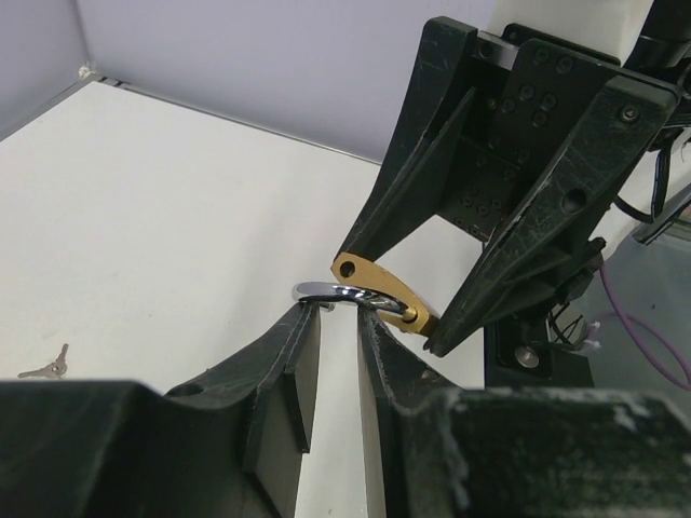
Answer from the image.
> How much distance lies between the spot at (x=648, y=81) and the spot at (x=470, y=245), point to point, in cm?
~50.4 cm
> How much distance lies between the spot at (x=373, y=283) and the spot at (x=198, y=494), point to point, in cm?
~13.2 cm
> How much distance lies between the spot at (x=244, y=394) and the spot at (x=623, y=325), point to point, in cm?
~67.0 cm
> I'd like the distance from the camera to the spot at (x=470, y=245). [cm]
The spot at (x=470, y=245) sits about 64.3 cm away.
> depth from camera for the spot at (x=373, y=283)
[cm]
17.5 cm.
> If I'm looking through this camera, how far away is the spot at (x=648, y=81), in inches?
Roughly 5.8 in from the viewpoint.
